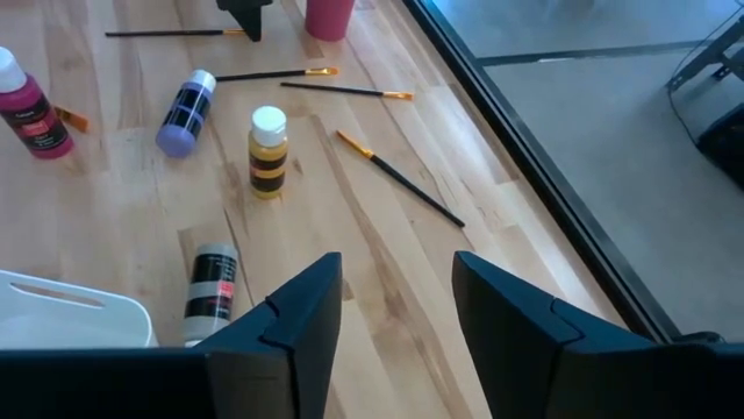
Question: How far is the yellow bottle at x=267, y=151 from me, looking through this camera, in cm?
Answer: Around 32.0 centimetres.

Question: Test: the yellow bottle at x=267, y=151 width greater than 1.3 centimetres? (yes/no)
Answer: Yes.

